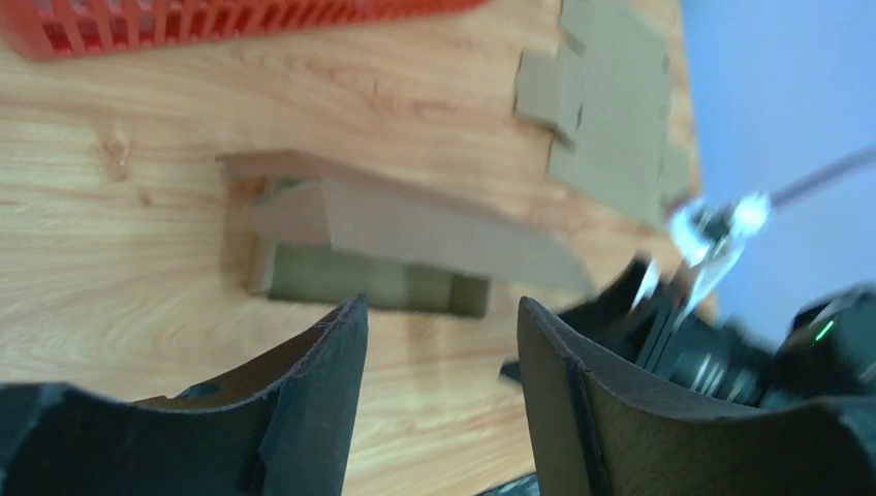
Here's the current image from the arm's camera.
the red basket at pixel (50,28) side relative to gripper (left/right) = left
range to the red basket = 230 mm
